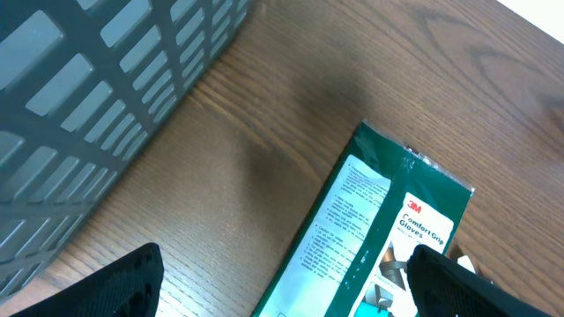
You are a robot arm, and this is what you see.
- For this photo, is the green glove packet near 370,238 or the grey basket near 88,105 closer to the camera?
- The grey basket
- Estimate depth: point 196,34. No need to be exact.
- 18 cm
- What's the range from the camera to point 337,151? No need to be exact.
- 30 cm
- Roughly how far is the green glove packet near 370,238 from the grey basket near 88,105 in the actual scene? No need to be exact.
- 24 cm
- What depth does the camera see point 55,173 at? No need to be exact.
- 13 cm
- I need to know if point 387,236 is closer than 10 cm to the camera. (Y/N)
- N
